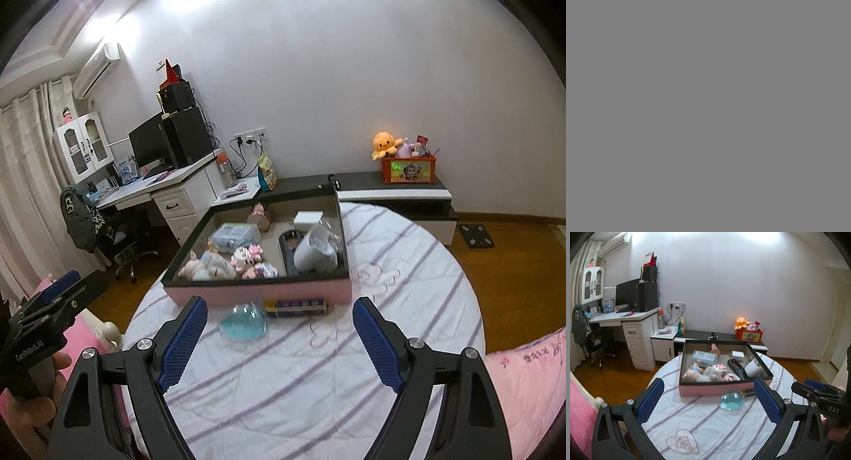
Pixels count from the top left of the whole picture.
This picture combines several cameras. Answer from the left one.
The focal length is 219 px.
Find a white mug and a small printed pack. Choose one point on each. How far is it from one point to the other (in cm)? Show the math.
White mug: at (316, 249), depth ~ 26.4 cm
Small printed pack: at (296, 307), depth ~ 26.3 cm
Difference across the image ~ 7.6 cm
Depth difference = 26.4 - 26.3 = 0.1 cm
Distance = sqrt(difference across the image**2 + depth difference**2) = sqrt(7.6**2 + 0.1**2) = 7.6 cm
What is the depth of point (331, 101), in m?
1.103
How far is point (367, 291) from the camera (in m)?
0.267
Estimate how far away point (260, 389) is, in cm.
19.9
